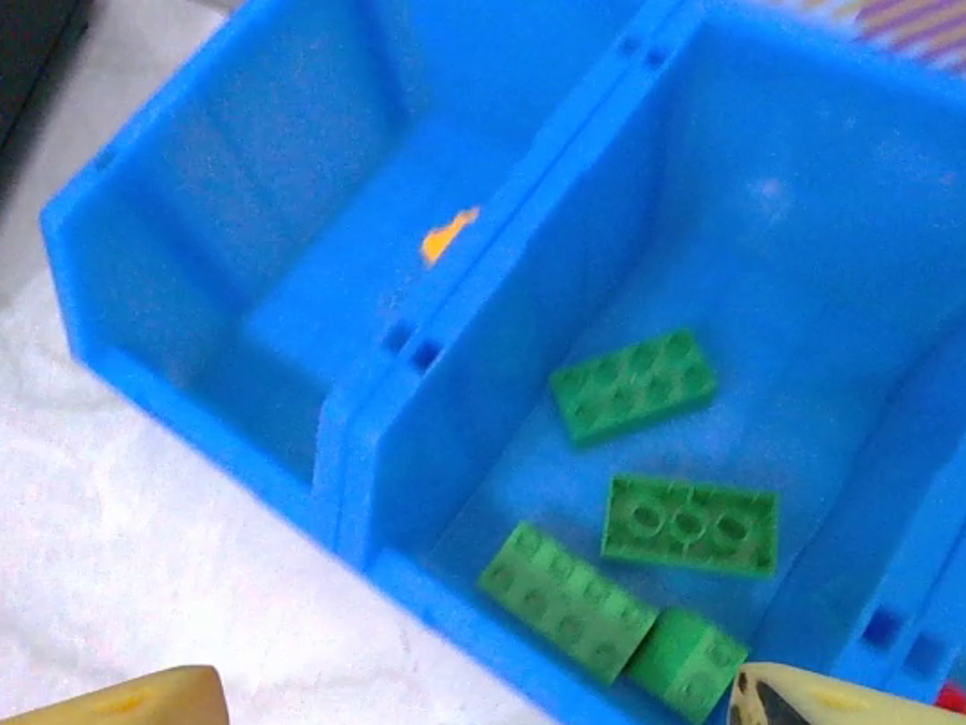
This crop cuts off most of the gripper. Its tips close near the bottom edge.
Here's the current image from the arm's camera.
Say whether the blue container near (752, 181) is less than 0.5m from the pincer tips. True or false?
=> True
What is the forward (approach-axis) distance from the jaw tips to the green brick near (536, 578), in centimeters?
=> 15.4cm
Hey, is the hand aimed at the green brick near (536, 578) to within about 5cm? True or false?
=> False
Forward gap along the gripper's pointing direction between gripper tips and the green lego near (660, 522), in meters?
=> 0.163m
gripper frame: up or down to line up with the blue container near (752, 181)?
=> Up
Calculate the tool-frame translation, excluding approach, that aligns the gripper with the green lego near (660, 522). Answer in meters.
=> Right by 0.073m, down by 0.078m
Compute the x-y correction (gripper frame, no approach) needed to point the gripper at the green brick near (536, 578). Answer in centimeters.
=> Right by 2.5cm, down by 9.8cm
